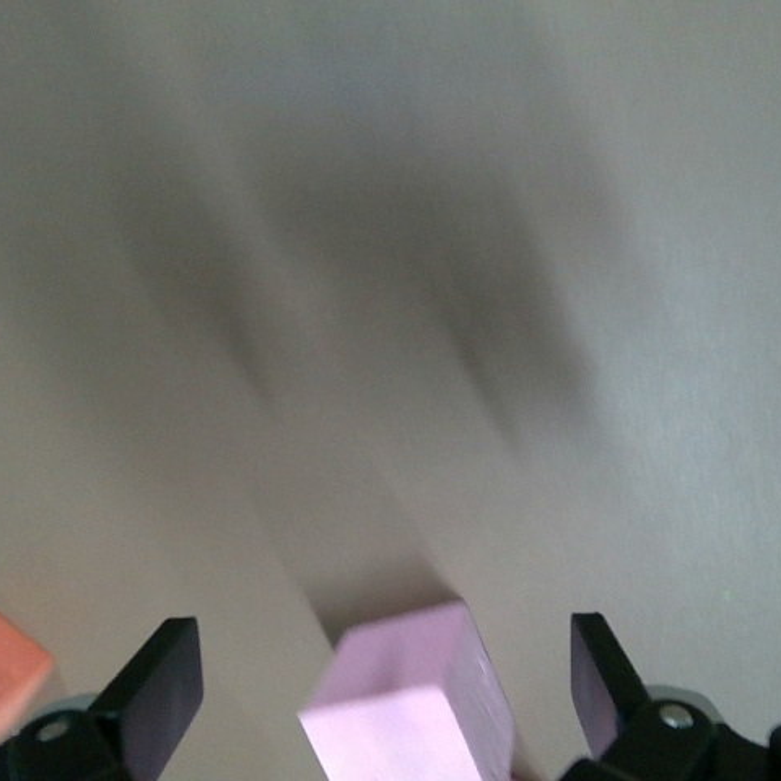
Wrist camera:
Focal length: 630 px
Q: L/R offset to the pink cube from the tips in cm? Reply in plain English.
A: 0.5 cm to the right or so.
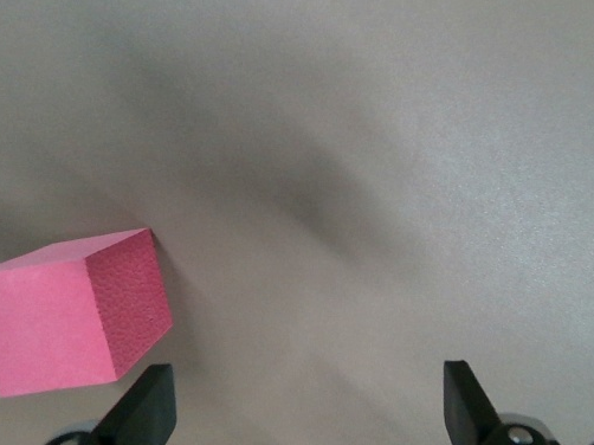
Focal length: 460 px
Q: L/R offset to the loose red block seen at (65, 311) from the tips in cm? Reply in plain English.
A: 11.0 cm to the left or so.
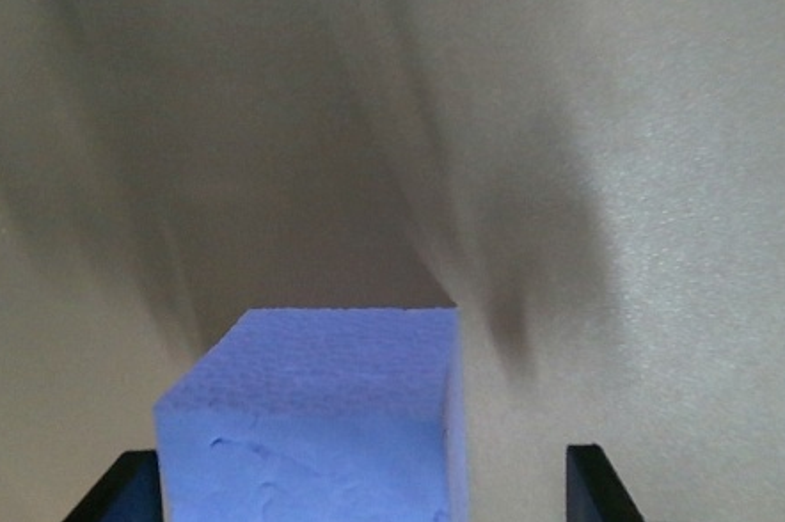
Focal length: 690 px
Q: L/R offset to the purple block seen at (318, 469) from the tips in cm? Reply in plain English.
A: 0.7 cm to the left or so.
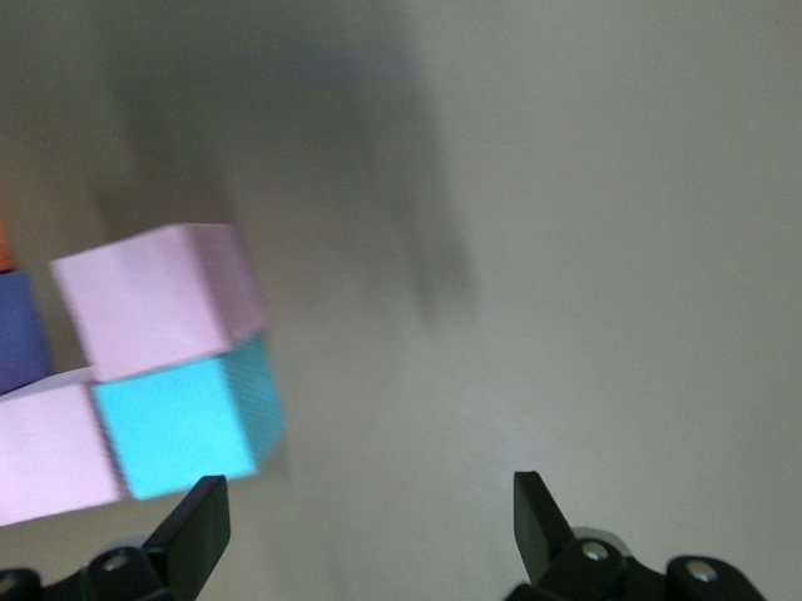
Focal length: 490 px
Q: L/R offset to the light blue cube seen at (182, 432) from the tips in cm? Reply in plain English.
A: 8.7 cm to the left or so.
